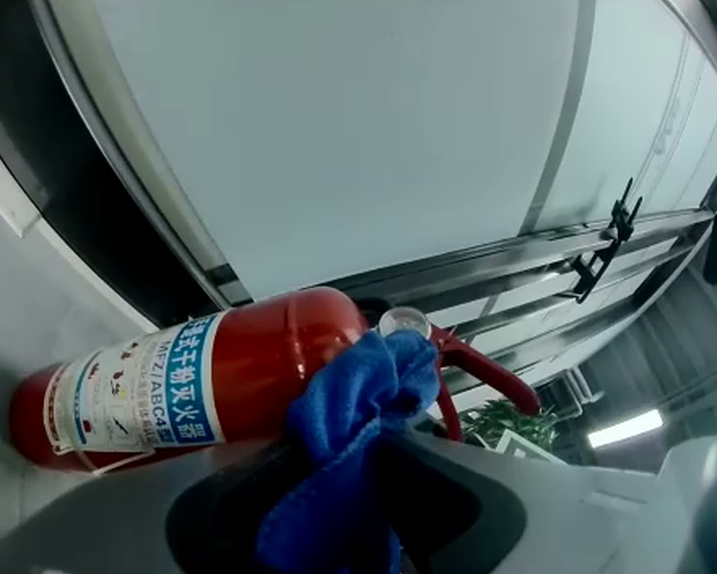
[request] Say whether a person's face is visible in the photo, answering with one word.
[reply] No
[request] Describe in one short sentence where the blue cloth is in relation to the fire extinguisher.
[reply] The blue cloth is next to the top end of the fire extinguisher, by its handle.
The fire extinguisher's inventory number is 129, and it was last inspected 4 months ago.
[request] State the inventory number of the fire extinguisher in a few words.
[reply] Inventory number 129
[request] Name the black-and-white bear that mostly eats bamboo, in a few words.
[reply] The giant panda
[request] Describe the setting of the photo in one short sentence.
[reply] It is an indoor space with large pale panels, metal rails and a bright ceiling light.
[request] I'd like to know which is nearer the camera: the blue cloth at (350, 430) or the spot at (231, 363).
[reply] The blue cloth at (350, 430) is closest.
